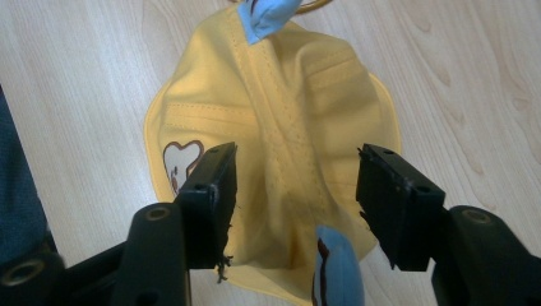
The crown at (287, 166) lies at roughly 4 in from the camera.
The camera depth at the point at (400, 139) is 9 in.
The estimated distance from the point at (49, 19) to the crown at (287, 166) is 10 in.
